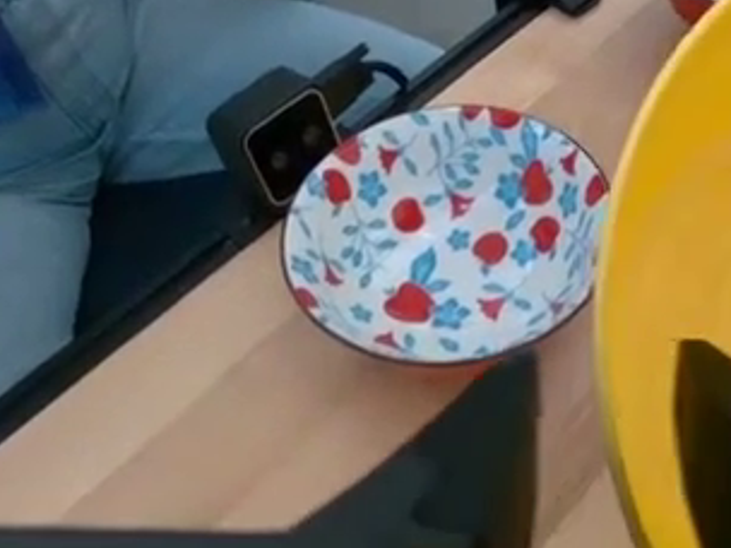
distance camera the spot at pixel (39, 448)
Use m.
Approximately 0.325 metres.
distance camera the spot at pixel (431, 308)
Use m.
Approximately 0.312 metres.
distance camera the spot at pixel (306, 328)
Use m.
Approximately 0.331 metres.
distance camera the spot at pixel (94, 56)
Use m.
Approximately 0.738 metres.
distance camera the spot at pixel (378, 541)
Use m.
Approximately 0.056 metres.
